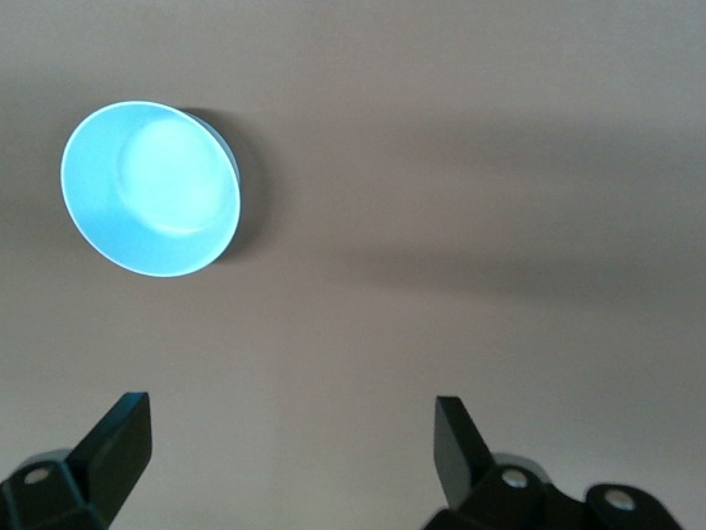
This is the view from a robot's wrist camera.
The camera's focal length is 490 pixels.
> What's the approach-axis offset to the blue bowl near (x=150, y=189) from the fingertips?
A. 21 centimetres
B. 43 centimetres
A
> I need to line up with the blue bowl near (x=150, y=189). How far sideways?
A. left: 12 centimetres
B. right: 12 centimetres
A
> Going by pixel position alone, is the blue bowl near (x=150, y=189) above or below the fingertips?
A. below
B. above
B
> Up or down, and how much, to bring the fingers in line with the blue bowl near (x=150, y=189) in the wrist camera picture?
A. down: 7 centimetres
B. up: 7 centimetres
B
